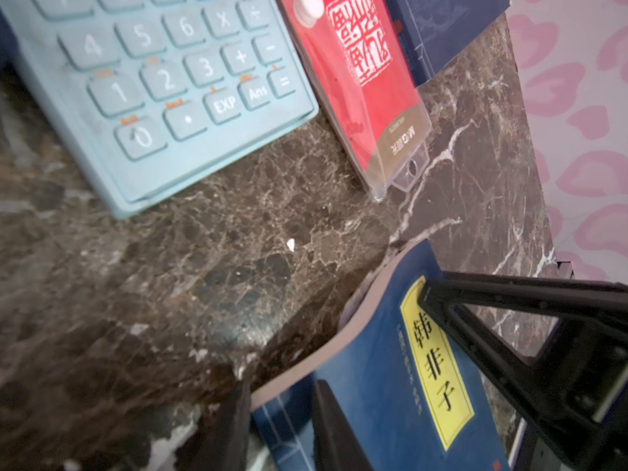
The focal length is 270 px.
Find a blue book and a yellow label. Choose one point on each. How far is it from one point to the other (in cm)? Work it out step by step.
Blue book: at (404, 381), depth ~ 12.8 cm
Yellow label: at (447, 397), depth ~ 14.7 cm
Gap in the image plane ~ 3.7 cm
Depth gap = 14.7 - 12.8 = 1.9 cm
Straight-line distance = sqrt(gap in the image plane**2 + depth gap**2) = sqrt(3.7**2 + 1.9**2) = 4.2 cm
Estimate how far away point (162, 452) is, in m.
0.084
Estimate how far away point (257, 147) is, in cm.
9.9
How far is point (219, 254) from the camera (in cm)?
9.7
